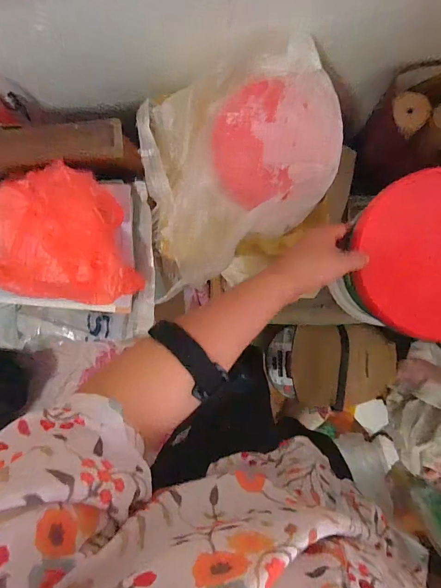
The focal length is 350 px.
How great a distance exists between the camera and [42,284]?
593mm

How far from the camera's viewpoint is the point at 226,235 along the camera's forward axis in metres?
0.548

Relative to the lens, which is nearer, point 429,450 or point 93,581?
point 93,581

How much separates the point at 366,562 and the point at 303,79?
55.4 cm

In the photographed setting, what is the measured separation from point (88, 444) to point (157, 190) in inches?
17.30

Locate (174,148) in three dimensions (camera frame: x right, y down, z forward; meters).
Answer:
(-0.076, -0.239, 0.568)

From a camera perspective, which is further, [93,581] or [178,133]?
[178,133]

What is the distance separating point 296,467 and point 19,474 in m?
0.272

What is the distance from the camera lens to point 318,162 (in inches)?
21.04

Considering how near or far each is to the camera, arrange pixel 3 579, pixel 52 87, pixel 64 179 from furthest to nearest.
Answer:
1. pixel 52 87
2. pixel 64 179
3. pixel 3 579

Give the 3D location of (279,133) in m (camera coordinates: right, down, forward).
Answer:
(0.090, -0.244, 0.525)

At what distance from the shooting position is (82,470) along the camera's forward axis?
0.199 m

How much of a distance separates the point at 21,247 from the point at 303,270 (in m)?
0.473

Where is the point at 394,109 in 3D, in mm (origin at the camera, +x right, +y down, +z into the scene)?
(303, -321, 602)

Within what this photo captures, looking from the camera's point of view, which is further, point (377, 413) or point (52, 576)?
point (377, 413)

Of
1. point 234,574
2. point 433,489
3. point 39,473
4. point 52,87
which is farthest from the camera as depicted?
point 433,489

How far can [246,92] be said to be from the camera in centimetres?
51.5

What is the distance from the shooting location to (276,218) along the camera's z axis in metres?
0.512

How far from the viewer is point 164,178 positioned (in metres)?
0.567

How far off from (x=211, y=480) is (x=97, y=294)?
15.46 inches

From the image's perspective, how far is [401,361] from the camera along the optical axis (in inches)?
39.86

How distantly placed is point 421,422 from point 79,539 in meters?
0.953

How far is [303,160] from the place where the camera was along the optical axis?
21.14 inches
